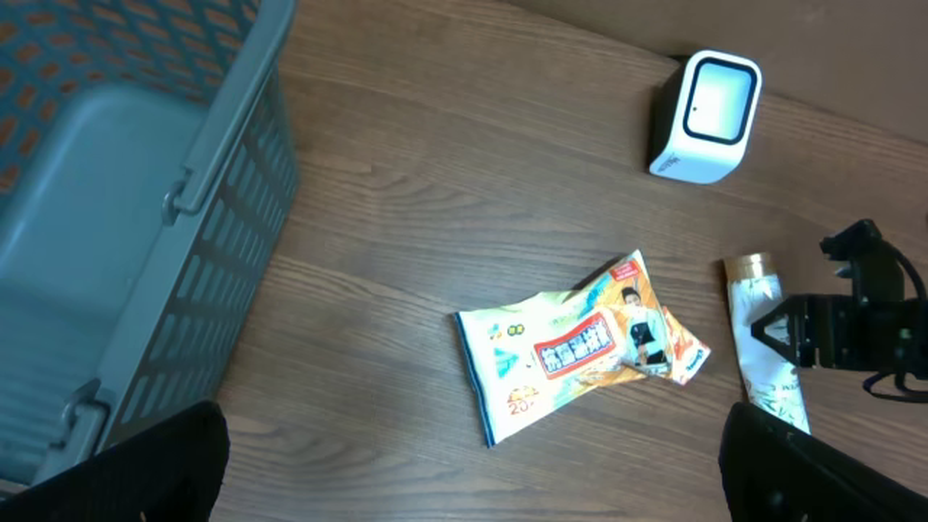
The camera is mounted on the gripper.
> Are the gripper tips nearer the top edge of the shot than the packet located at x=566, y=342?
No.
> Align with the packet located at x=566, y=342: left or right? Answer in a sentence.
The packet located at x=566, y=342 is positioned to the gripper's right.
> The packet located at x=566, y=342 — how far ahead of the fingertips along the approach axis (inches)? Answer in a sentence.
Measured along the approach axis, the fingertips are short of the packet located at x=566, y=342 by 12.5 inches.
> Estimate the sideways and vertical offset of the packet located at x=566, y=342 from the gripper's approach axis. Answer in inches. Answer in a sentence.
The in-plane displacement from the gripper axis to the packet located at x=566, y=342 amounts to 3.9 inches to the right and 8.2 inches down.
